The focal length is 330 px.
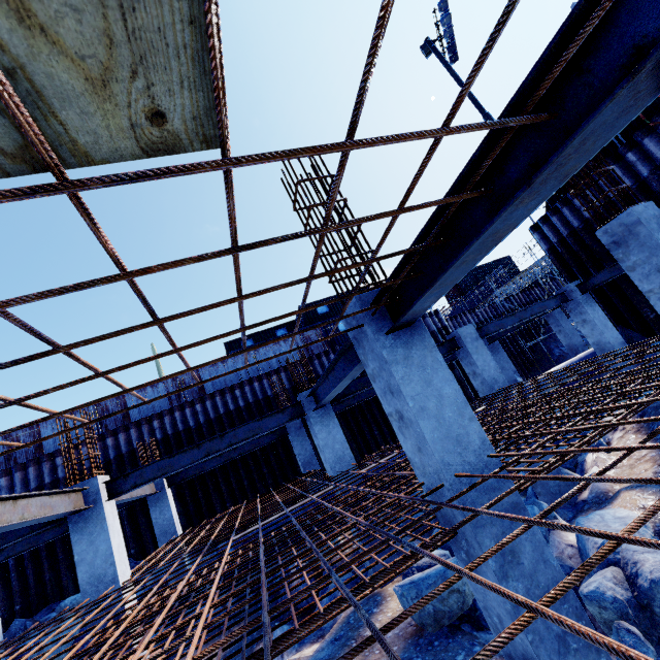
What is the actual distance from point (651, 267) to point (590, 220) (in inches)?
355

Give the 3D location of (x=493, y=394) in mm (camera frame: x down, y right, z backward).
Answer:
(1701, 4315, -8711)

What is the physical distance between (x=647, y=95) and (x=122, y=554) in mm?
9207

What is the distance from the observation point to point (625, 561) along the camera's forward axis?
4.33 metres

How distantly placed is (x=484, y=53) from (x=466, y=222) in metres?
1.19

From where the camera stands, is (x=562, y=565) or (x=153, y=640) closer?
(x=153, y=640)

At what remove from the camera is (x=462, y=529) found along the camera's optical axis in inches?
119

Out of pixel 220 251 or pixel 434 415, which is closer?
pixel 220 251

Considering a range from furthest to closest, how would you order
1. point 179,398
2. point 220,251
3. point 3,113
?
point 179,398 → point 220,251 → point 3,113

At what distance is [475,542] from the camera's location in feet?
9.48

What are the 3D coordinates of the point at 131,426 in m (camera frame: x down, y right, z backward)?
(4.55, -9.37, -15.58)

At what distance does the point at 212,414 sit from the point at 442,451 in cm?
1543

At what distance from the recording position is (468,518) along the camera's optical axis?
2105 millimetres

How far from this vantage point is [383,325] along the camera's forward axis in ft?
11.4

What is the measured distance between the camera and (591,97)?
142 cm

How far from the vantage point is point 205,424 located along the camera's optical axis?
53.5 feet

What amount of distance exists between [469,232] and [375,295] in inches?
58.0

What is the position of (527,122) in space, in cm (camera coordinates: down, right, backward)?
(-94, 90, -150)

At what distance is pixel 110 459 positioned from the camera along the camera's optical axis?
14930 millimetres

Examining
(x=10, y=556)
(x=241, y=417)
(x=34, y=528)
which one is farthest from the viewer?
(x=241, y=417)

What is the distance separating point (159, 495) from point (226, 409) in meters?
6.14

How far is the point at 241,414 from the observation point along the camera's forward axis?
55.3 feet

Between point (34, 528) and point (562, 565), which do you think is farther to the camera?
point (34, 528)
